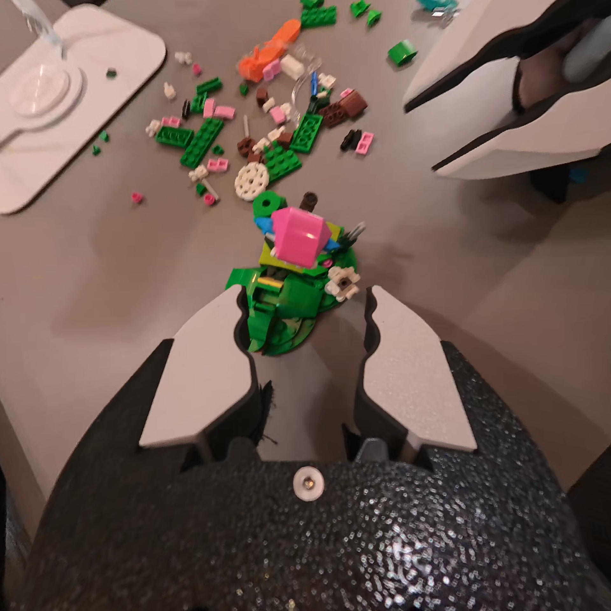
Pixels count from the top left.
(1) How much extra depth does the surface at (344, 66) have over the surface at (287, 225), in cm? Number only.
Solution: 9.9
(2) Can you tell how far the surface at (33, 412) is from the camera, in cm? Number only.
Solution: 18.0
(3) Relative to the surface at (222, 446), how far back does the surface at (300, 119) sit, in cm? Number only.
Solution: 14.0
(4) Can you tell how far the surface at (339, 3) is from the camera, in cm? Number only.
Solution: 23.3
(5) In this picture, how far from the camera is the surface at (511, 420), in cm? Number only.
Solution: 6.5
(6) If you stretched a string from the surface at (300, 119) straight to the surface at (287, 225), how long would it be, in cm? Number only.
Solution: 14.8
